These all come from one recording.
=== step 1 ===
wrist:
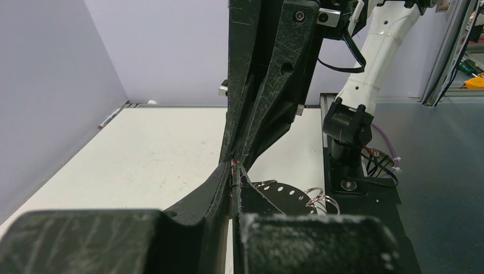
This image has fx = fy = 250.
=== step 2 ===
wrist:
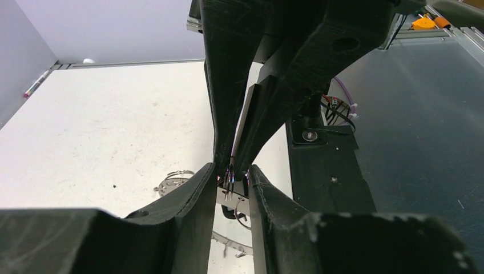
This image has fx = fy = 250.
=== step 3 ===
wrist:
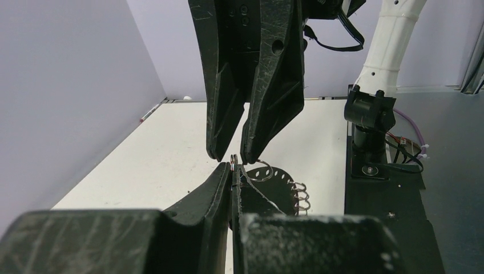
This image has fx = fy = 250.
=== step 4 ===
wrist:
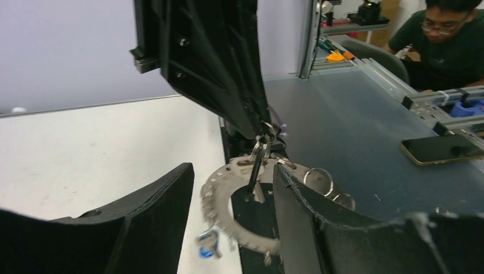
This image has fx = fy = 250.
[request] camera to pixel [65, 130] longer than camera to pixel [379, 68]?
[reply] No
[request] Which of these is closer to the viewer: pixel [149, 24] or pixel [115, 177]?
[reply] Pixel [149, 24] is closest.
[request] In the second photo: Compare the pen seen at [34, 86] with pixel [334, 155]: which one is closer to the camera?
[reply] Pixel [334, 155] sits closer.
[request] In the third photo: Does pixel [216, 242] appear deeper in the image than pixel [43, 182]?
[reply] No
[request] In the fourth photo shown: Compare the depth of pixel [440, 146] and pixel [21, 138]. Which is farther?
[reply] That would be pixel [21, 138].
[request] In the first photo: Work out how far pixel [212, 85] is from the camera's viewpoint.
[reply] About 87.0cm.
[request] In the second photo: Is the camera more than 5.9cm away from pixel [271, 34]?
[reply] Yes
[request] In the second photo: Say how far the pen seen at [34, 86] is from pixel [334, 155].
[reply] roughly 87.5cm
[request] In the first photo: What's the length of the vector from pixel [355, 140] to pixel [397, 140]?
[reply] approx 21.0cm
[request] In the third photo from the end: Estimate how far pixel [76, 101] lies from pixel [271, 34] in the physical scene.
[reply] That's roughly 72.5cm.
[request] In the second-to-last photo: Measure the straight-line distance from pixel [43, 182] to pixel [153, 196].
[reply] That's roughly 33.2cm.
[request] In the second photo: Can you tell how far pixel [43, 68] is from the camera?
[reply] Maybe 79.3cm.
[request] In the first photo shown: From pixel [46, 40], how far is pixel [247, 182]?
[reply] Approximately 83.0cm.
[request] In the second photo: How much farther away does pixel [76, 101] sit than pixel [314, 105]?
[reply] I'd say 13.4cm.
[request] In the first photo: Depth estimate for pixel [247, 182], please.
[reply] Pixel [247, 182] sits about 10.9cm away.
